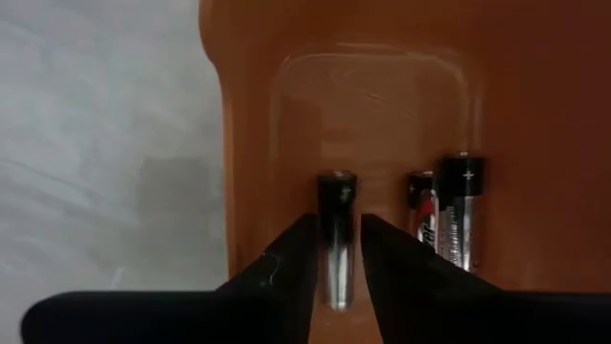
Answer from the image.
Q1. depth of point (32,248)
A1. The distance from the camera to point (32,248) is 11.4 cm.

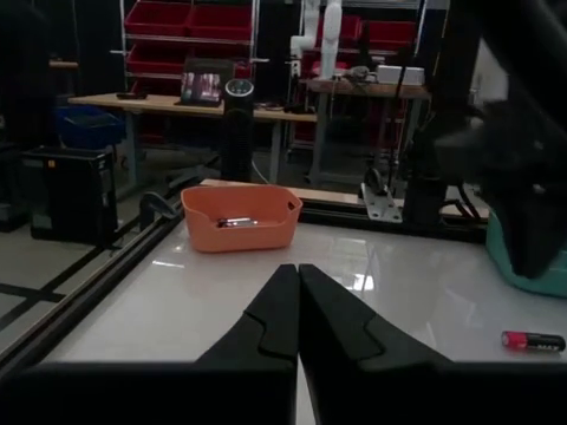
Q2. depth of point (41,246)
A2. The distance from the camera to point (41,246) is 217.2 cm.

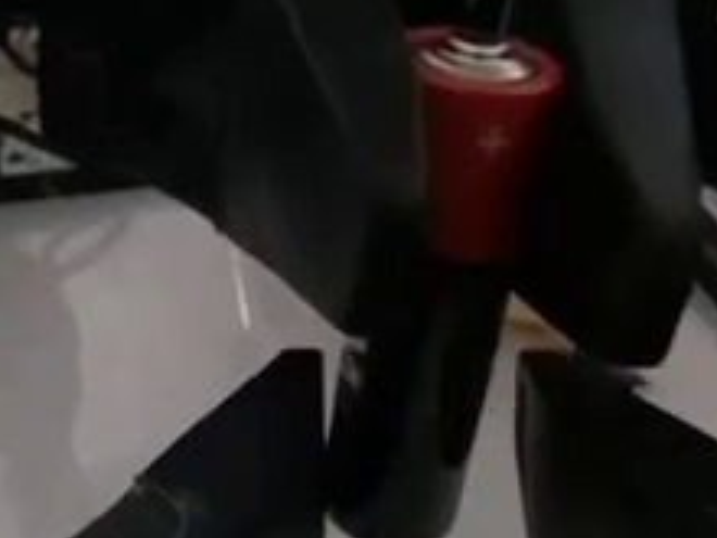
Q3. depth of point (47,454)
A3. The distance from the camera to point (47,454) is 41.1 cm.

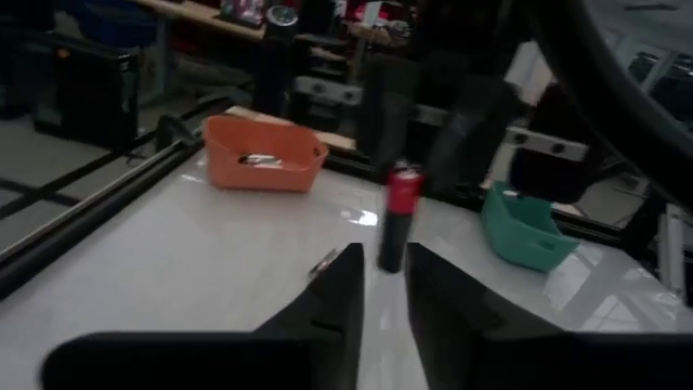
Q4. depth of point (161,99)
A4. The distance from the camera to point (161,99) is 291.4 cm.

